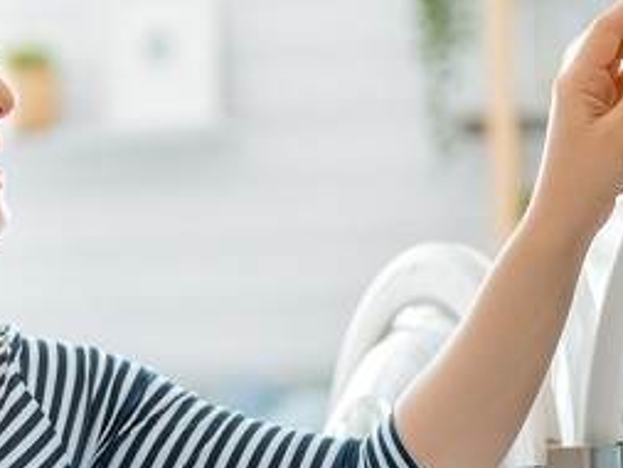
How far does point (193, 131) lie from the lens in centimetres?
408

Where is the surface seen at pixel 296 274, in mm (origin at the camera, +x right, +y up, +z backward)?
(-33, -89, -4115)

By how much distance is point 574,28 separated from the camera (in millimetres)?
3967

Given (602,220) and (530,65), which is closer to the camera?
(602,220)

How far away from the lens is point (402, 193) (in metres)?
4.10

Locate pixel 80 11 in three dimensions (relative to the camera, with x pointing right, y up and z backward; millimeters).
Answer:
(-523, 506, -4207)

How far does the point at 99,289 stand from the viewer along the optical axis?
4.16 metres

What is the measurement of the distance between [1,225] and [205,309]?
9.16ft

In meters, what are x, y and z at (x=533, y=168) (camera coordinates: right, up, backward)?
(0.47, 0.14, -4.08)

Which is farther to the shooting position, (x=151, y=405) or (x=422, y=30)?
(x=422, y=30)

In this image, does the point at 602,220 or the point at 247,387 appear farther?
the point at 247,387

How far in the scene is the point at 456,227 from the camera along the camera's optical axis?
13.4 ft

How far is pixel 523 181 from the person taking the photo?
4034mm

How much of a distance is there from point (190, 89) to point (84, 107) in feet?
0.87

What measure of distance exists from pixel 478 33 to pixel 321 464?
2716 mm

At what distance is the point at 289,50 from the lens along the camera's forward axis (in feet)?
13.6

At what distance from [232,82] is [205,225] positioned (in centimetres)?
32

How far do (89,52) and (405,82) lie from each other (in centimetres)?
71

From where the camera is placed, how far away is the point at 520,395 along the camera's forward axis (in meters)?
1.31

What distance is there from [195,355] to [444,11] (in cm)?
93

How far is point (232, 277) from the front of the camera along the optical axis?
413cm
